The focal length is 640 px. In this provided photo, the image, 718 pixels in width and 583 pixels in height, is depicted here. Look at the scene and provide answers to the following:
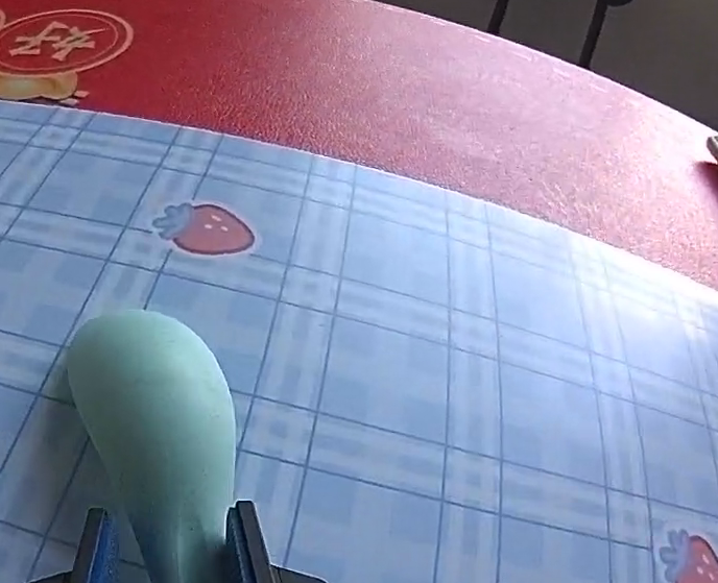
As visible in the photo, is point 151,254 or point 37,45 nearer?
point 151,254

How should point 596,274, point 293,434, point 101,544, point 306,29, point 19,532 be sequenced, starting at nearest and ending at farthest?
point 101,544 → point 19,532 → point 293,434 → point 596,274 → point 306,29

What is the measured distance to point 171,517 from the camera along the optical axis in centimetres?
11.2

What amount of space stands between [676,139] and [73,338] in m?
0.373

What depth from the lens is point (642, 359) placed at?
210mm

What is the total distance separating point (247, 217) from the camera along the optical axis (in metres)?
0.204

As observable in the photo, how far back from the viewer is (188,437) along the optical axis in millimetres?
121

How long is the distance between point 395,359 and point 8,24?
26.4 centimetres

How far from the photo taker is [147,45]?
0.923 ft

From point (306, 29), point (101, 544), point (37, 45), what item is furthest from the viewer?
point (306, 29)

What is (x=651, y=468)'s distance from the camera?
0.582 ft

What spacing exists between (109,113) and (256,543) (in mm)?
191

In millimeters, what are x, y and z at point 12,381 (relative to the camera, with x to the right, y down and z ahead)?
(-84, 21, 140)

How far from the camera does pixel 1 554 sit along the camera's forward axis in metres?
0.110

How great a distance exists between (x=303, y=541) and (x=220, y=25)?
0.882 feet

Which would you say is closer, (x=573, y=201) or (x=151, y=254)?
(x=151, y=254)

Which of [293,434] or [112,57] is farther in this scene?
[112,57]

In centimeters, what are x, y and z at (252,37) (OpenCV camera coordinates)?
(-4.7, -13.0, 30.8)

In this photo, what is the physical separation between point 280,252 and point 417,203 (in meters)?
0.062

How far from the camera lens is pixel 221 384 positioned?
0.141 meters

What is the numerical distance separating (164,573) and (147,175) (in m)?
0.141

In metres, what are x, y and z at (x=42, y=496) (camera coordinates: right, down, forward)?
(-0.067, 0.044, 0.122)

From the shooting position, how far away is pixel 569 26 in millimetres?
1012
